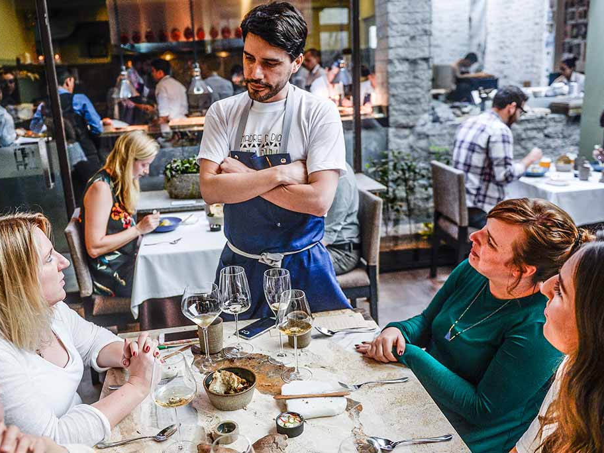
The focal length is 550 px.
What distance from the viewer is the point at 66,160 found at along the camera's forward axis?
4.43 m

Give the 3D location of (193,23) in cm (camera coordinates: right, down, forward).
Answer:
(-109, -205, 549)

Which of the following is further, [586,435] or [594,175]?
[594,175]

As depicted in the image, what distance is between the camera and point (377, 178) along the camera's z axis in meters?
5.22

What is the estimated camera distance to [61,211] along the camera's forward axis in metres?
4.53

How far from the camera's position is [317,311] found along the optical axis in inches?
81.4

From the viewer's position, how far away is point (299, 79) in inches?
213

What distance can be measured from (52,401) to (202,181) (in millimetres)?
1014

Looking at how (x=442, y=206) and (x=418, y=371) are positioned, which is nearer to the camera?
(x=418, y=371)

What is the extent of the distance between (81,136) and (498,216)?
385cm

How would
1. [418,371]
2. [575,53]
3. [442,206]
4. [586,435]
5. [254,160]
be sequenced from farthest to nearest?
[575,53], [442,206], [254,160], [418,371], [586,435]

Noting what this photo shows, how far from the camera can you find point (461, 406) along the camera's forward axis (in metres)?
1.59

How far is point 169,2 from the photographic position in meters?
5.17

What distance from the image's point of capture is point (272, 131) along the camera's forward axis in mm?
2128

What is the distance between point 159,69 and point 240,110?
3812 millimetres

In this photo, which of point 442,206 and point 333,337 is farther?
point 442,206

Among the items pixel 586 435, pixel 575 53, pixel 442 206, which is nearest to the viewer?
pixel 586 435

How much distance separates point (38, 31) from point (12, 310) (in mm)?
3603

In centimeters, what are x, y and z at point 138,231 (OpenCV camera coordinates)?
(-97, 3, 318)

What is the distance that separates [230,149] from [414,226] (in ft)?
11.6

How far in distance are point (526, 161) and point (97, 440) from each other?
4109mm

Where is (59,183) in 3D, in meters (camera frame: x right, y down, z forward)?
(-2.03, -0.36, 4.47)

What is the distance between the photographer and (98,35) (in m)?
4.78
